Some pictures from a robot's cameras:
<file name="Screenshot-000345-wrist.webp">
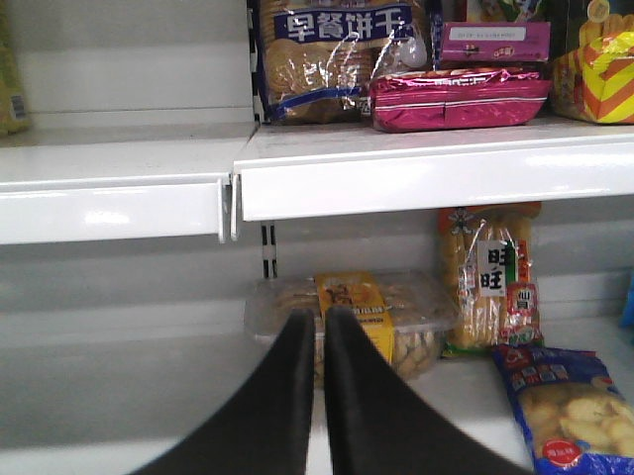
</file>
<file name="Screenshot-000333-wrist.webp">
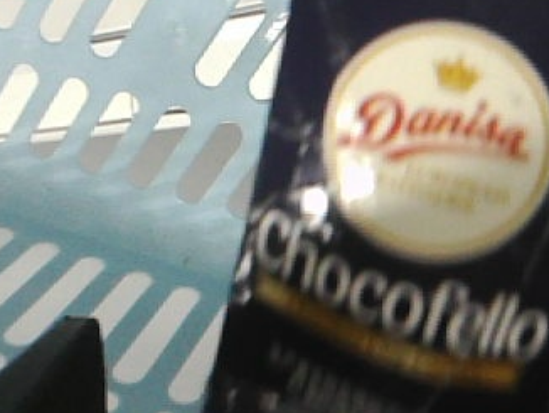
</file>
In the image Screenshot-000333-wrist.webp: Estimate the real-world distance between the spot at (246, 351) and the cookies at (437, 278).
~0.9 inches
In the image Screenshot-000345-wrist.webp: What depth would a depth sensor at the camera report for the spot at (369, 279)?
~24.4 inches
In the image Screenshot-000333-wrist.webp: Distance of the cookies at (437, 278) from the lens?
~3.4 inches
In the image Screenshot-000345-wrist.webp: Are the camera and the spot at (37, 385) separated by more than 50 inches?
no
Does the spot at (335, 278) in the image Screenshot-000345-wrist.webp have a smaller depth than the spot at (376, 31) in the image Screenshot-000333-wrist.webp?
no
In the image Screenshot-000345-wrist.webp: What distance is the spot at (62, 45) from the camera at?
~22.6 inches
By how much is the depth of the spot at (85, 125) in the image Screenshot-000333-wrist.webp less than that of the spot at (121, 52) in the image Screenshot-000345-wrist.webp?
12.3 inches
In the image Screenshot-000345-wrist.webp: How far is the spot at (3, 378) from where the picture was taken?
~24.2 inches
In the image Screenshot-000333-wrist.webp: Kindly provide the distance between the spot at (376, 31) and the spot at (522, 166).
~0.8 inches
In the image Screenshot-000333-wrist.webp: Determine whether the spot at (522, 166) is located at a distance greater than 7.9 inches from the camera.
no
